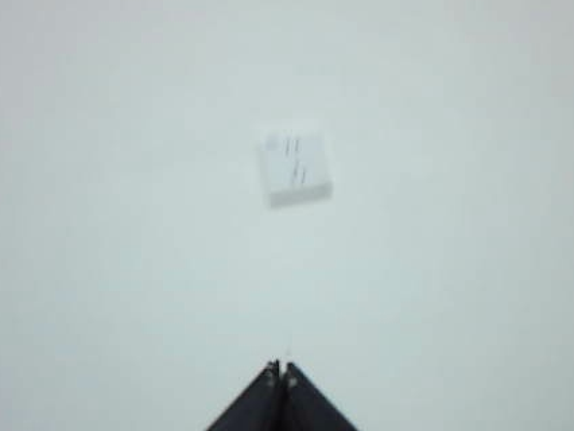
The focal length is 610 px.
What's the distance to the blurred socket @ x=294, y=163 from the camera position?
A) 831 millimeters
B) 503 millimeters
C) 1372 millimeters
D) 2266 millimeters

A) 831 millimeters

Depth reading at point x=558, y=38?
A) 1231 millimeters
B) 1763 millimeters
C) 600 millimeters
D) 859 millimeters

D) 859 millimeters

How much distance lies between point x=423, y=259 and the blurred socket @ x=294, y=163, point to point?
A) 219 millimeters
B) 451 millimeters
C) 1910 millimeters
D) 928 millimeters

A) 219 millimeters

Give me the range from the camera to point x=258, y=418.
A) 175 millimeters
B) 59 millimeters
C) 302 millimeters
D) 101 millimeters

D) 101 millimeters

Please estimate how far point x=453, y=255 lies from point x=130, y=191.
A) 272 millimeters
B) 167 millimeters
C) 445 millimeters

C) 445 millimeters

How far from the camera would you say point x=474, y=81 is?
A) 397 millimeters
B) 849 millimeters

B) 849 millimeters

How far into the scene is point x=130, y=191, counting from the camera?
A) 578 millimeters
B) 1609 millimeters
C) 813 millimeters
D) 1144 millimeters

C) 813 millimeters

